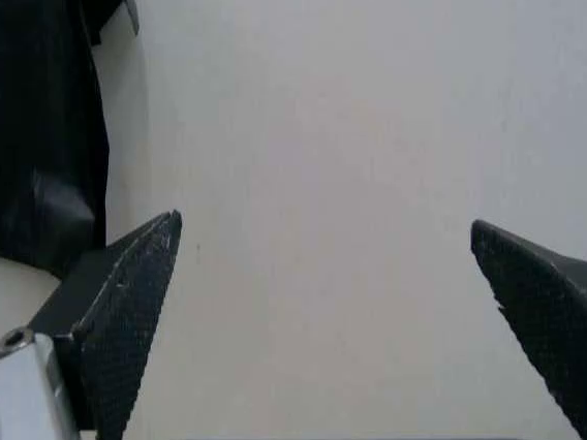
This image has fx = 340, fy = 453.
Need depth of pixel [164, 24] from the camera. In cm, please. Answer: About 38.2 cm.
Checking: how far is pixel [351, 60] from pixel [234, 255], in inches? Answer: About 9.2 in.
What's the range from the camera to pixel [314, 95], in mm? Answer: About 412 mm.
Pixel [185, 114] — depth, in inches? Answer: About 15.6 in.
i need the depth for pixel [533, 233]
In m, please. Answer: About 0.468 m.
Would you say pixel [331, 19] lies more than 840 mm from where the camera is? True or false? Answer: False.
